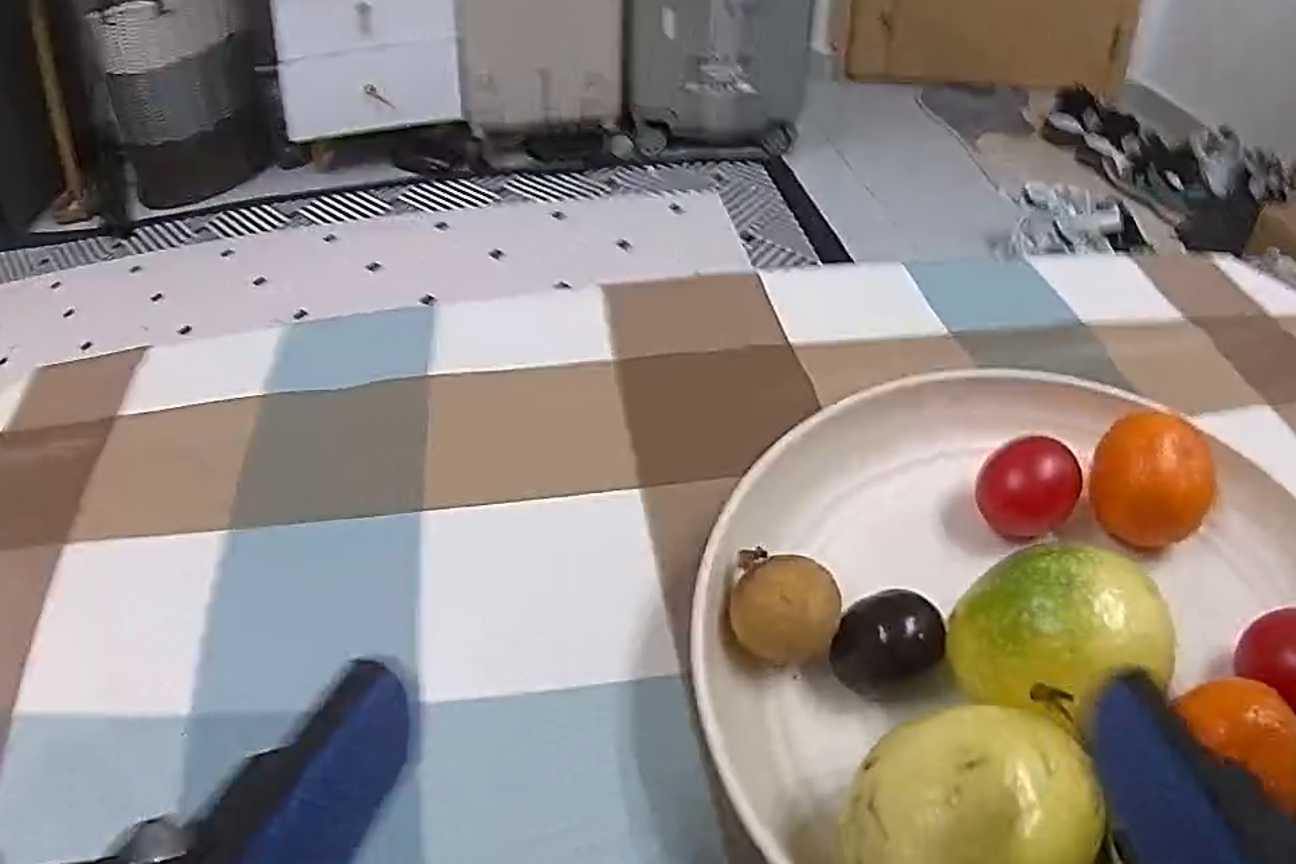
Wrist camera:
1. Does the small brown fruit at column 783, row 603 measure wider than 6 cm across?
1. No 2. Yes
1. No
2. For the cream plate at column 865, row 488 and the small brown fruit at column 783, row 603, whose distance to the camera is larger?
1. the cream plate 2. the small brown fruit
1. the cream plate
